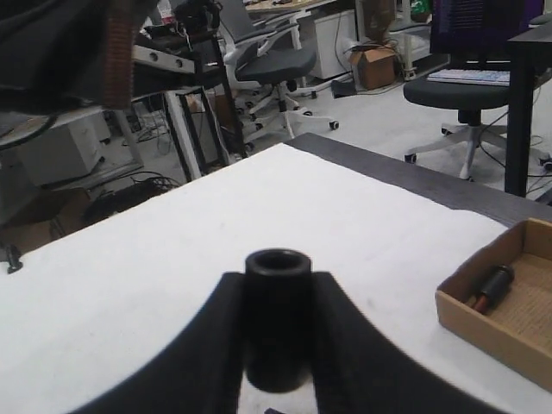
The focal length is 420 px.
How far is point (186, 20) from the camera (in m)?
2.003
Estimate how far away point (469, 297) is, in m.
0.414
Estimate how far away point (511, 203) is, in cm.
54.6
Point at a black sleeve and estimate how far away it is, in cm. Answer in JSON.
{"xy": [278, 345], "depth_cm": 10.6}
